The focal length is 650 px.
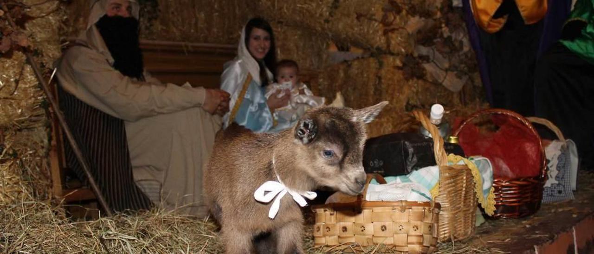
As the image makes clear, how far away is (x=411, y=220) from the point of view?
3059 millimetres

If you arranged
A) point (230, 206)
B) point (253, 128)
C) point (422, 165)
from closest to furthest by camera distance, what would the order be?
point (230, 206) < point (422, 165) < point (253, 128)

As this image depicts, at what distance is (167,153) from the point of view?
15.6ft

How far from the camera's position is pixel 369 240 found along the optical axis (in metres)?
3.15

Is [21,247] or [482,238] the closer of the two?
[21,247]

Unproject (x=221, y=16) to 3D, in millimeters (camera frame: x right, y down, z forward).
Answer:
(-807, -1177, 6879)

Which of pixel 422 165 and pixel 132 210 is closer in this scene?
pixel 422 165

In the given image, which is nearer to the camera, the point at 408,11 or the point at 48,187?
the point at 48,187

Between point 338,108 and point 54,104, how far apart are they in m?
2.11

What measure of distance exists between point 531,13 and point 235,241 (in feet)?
12.3

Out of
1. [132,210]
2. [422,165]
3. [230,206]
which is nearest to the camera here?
[230,206]

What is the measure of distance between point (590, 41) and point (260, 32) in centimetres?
267

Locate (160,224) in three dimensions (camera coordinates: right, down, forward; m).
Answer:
(-0.78, 0.56, 3.72)

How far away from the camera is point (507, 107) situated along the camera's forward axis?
596 cm

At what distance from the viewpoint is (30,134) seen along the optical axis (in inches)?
162

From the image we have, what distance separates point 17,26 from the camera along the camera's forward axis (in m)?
3.92

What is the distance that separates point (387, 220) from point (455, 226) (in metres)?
0.56

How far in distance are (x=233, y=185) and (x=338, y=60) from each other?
4221mm

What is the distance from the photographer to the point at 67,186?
4500mm

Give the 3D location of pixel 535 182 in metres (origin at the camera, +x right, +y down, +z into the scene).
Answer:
(1.51, 0.35, 4.10)

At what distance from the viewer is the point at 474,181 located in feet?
12.2

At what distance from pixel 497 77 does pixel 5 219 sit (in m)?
4.32

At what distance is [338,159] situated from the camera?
8.33 feet
